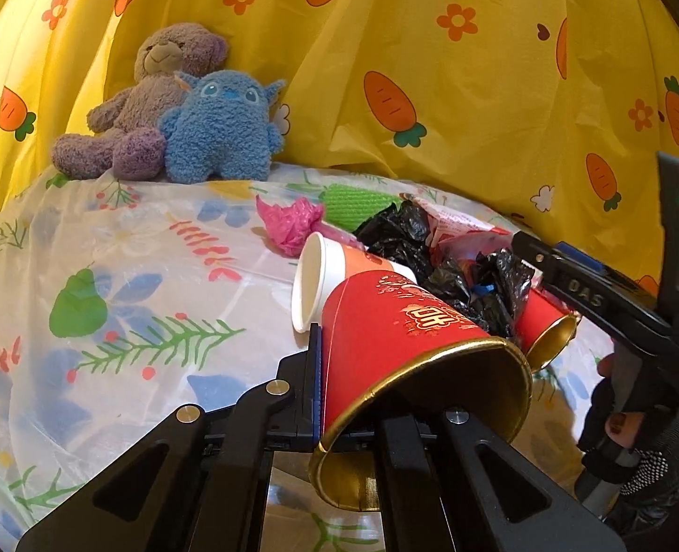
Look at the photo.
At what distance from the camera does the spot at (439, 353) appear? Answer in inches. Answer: 2.6
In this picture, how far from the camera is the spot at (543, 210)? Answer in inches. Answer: 18.3
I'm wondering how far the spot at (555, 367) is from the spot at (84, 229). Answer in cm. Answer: 54.2
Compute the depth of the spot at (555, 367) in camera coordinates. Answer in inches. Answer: 9.3
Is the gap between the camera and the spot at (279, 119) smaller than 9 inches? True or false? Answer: false
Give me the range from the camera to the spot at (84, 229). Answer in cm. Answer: 21.9
